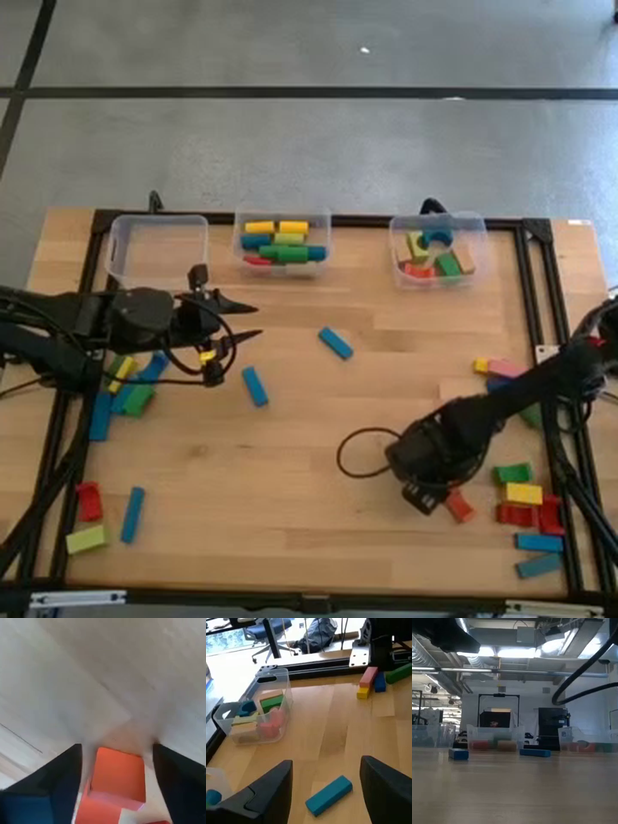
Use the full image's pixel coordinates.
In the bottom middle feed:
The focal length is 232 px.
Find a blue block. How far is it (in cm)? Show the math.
Pixel: (328, 795)
Edge pixels: (309, 810), (349, 780)
Span in the image = sqrt((349 - 309)**2 + (810 - 780)**2) = 50 px
Physical span ~ 7.9 cm
Distance = focal length * physical span / span in the image = 232 * 7.9 / 50 = 36.7 cm
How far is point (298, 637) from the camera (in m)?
2.963
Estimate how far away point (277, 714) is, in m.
0.484
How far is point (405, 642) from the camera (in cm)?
70.3
